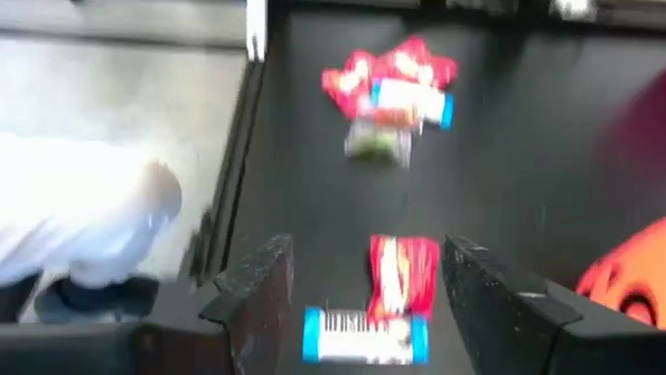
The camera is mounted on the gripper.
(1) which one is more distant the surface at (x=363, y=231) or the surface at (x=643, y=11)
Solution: The surface at (x=643, y=11)
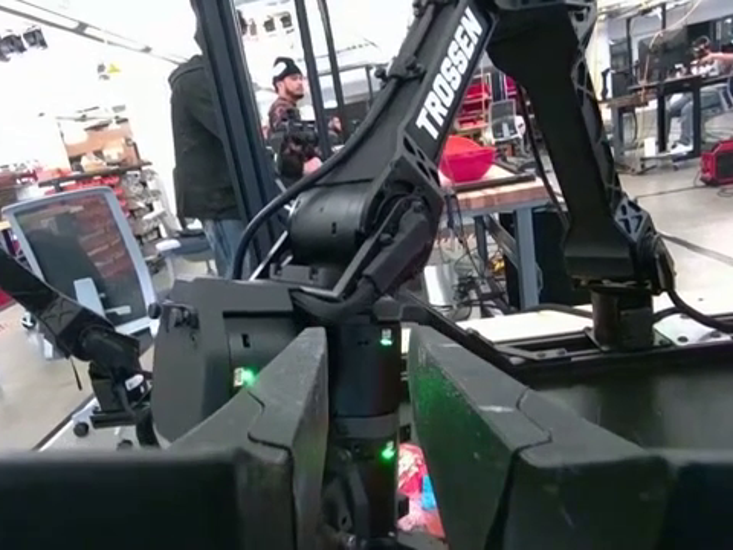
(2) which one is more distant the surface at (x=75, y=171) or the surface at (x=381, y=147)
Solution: The surface at (x=75, y=171)
